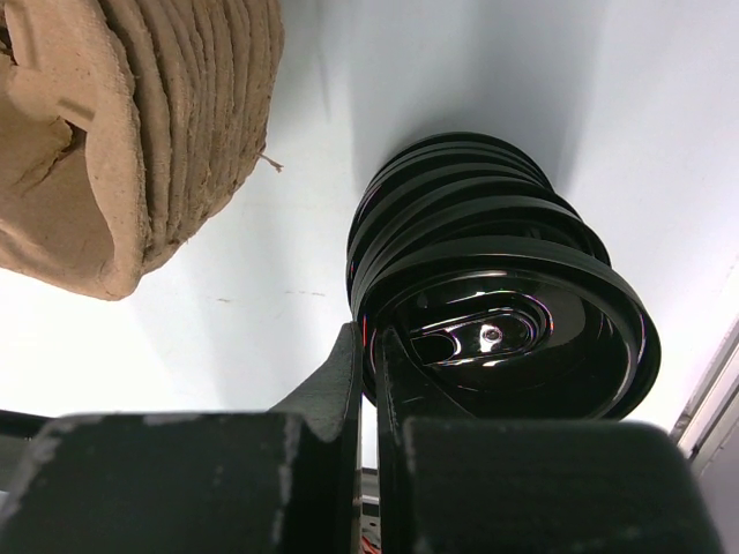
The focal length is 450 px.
Please say distance from gripper finger tip until the black lids located at (450, 195). (Unit: millimetres) Digits only.
50
